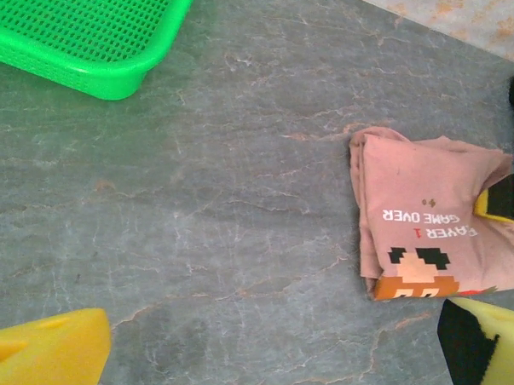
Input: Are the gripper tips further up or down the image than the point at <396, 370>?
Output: The gripper tips are further up in the image.
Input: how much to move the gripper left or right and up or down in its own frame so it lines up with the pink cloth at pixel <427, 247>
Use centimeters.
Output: Shift 18.6 cm to the right and 16.3 cm down.
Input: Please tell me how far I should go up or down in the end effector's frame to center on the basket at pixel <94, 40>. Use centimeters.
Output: For the arm to point straight at the basket at pixel <94, 40>, its up/down shift in the gripper's own frame is 6.3 cm up.
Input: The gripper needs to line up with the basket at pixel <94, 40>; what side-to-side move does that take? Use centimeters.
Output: It comes to 20.9 cm to the left.
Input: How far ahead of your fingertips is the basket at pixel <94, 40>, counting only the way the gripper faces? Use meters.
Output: About 0.352 m, forward only.
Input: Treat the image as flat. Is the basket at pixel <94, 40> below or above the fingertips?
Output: The basket at pixel <94, 40> appears above the fingertips in the image.
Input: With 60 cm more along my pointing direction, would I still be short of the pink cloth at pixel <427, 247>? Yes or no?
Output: no
